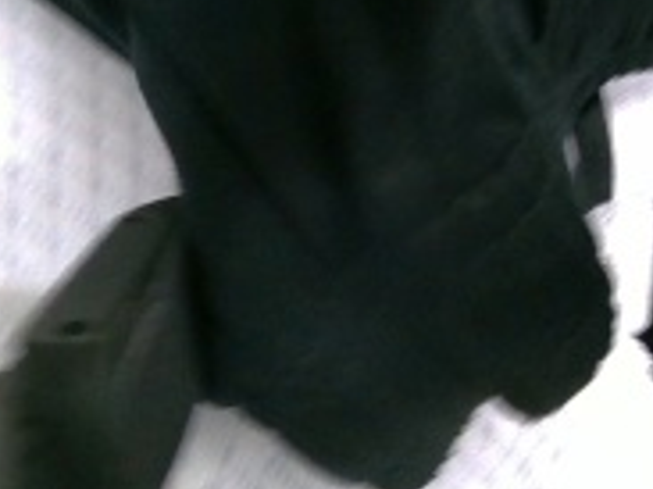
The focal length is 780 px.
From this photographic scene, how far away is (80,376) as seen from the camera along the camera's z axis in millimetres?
66

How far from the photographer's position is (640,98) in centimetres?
15.6

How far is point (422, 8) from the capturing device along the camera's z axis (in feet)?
0.24

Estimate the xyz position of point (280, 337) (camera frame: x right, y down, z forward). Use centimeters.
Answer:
(-0.5, 1.0, 8.6)

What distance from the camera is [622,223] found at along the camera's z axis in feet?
0.49

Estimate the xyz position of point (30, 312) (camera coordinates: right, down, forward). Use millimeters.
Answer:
(-48, 11, 130)

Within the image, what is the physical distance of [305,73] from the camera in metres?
0.08

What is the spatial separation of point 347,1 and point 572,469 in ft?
0.34

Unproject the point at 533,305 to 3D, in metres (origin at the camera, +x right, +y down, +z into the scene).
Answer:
(0.022, 0.006, 0.082)

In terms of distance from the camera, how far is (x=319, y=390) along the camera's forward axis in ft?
0.29

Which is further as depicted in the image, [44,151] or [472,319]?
[44,151]

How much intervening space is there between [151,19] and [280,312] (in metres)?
0.03

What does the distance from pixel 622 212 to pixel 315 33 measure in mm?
96

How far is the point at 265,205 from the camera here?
0.08 meters

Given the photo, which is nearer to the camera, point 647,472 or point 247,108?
point 247,108

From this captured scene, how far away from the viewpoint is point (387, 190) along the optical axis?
7.9 centimetres

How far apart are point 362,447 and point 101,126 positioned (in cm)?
7.7

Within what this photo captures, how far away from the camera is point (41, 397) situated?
0.07 meters
